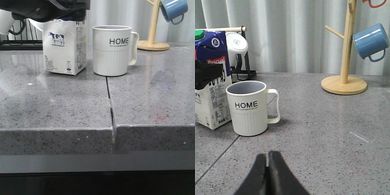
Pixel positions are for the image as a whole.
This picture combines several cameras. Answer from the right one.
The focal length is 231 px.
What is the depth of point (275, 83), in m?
0.76
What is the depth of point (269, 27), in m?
0.82
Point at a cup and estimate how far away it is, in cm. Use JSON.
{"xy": [252, 110], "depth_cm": 45.4}
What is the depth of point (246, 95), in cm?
43.6
